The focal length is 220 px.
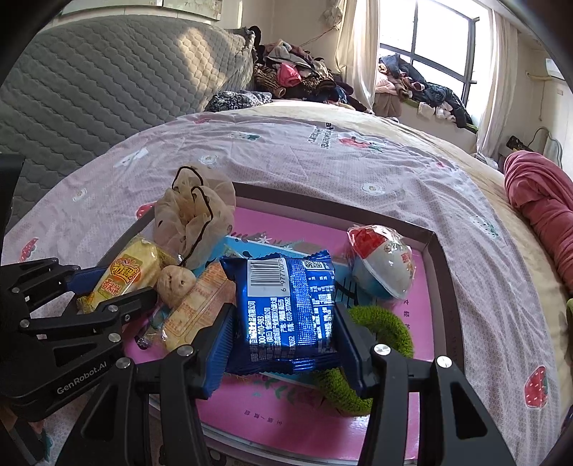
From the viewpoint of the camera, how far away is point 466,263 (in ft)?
0.695

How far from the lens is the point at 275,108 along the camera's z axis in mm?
904

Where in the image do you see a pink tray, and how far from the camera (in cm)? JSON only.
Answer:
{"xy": [423, 286], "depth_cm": 18.3}

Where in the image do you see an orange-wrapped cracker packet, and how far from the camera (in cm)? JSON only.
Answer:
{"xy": [193, 312], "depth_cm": 13.1}

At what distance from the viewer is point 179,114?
2.353 feet

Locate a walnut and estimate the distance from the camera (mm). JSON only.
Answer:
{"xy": [176, 283], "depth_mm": 148}

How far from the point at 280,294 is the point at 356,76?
2.337 m

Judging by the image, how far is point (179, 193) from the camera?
0.649 ft

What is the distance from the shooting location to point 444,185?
0.347m

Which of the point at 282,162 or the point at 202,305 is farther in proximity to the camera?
the point at 282,162

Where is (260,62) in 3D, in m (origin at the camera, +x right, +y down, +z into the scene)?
(-0.181, -1.413, 1.199)

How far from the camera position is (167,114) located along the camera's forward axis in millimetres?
660

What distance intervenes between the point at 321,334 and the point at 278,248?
0.123m

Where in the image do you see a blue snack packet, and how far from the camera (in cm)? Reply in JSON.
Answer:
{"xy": [286, 308], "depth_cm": 10.5}

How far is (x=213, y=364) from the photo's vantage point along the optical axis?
2.79 inches

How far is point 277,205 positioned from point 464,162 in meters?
0.991

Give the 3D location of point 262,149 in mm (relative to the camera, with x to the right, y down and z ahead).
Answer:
(-41, -189, 379)

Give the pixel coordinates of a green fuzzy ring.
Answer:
(383, 322)

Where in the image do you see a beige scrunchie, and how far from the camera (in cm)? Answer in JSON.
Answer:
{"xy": [193, 212], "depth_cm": 18.8}

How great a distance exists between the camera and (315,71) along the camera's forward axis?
127.3 cm

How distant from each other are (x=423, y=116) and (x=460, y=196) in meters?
2.330

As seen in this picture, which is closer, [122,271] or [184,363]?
[184,363]
